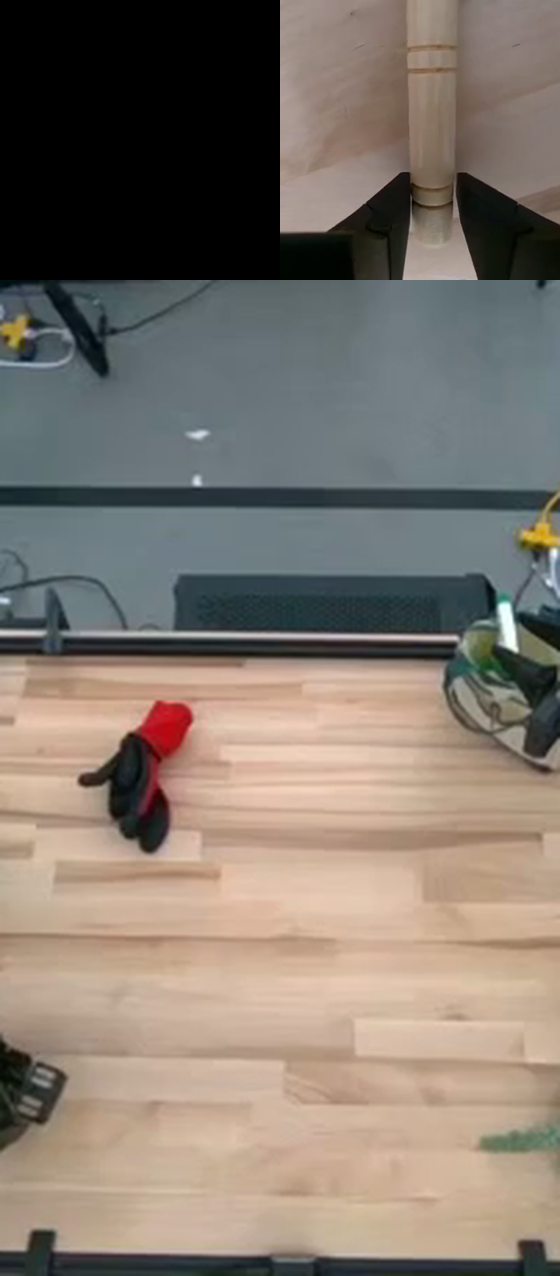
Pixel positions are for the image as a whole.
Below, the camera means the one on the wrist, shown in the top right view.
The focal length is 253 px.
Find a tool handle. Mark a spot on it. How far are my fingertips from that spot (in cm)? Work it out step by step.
Where the fingertips would meet: pixel (435, 186), depth ~ 11.0 cm
Tool handle: pixel (432, 116), depth ~ 8.9 cm
Ahead = object depth - fingertip depth = 8.9 - 11.0 = -2.1 cm
Right of the fingertips ~ -0.3 cm
Down from the fingertips ~ -2.8 cm
Total distance = sqrt(ahead**2 + right**2 + down**2) = sqrt((-2.1)**2 + (-0.3)**2 + (-2.8)**2) = 3.5 cm
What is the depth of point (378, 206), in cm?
7.4
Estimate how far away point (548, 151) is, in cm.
11.0
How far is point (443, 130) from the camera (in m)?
0.091
